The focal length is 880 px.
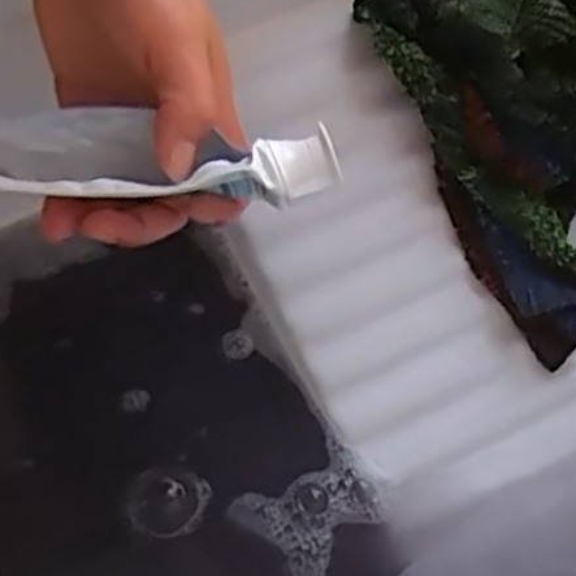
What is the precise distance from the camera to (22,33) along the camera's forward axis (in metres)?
0.479

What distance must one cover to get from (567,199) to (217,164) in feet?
0.686

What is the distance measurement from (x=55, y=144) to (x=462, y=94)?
20.2 cm

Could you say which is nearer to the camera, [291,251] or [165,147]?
[165,147]

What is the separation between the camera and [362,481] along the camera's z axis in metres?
0.452

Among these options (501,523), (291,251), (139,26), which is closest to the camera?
(139,26)

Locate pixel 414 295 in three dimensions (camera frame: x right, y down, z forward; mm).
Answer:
(69, 4, 476)

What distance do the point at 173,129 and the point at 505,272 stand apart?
0.634ft

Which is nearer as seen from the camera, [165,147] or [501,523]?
[165,147]

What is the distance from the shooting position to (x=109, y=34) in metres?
0.351

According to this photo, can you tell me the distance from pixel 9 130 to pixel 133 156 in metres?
0.044

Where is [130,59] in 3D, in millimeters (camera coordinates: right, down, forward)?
(-56, -84, 349)

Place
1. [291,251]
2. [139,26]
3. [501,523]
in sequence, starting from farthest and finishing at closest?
[291,251] > [501,523] > [139,26]

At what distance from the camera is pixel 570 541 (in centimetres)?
43.0

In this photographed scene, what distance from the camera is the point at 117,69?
358 millimetres

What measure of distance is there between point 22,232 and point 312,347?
174 mm

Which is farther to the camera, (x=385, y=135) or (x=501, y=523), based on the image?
(x=385, y=135)

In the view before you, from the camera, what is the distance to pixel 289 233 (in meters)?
0.484

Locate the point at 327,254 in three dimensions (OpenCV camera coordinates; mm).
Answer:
(22, -18, 483)

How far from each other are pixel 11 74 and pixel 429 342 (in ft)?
0.830

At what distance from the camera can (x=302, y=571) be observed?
1.431ft

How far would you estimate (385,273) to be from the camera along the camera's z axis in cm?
47.9

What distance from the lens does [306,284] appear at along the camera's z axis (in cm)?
47.9
